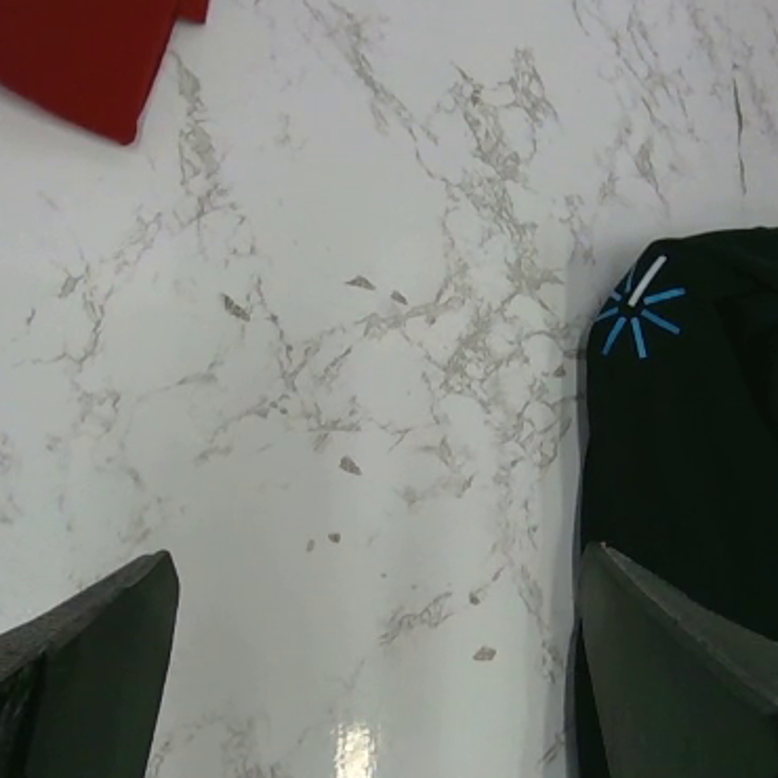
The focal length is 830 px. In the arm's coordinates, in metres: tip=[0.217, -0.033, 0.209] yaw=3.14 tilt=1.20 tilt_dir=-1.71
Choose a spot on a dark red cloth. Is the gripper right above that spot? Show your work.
Dark red cloth: pixel (70, 34)
Going straight down, the gripper lands at: (217, 653)
Gap right in the picture ~ -0.081 m
Gap up in the picture ~ 0.259 m
Picture right, in the arm's axes = (cos(yaw), sin(yaw)) = (cos(3.14), sin(3.14)) = (-1.000, 0.002)
Picture up, in the arm's axes = (-sin(yaw), cos(yaw)) = (-0.002, -1.000)
Move = gap right * picture right + gap up * picture up = -0.081 * (-1.000, 0.002) + 0.259 * (-0.002, -1.000) = (0.080, -0.259) m
Goal = tip + move = (0.217, -0.033) + (0.080, -0.259) = (0.297, -0.292) m
Distance to move = sqrt(0.080**2 + (-0.259)**2) = 0.271 m
Lined up (within 0.02 m)? 0.271 >= 0.02, so no
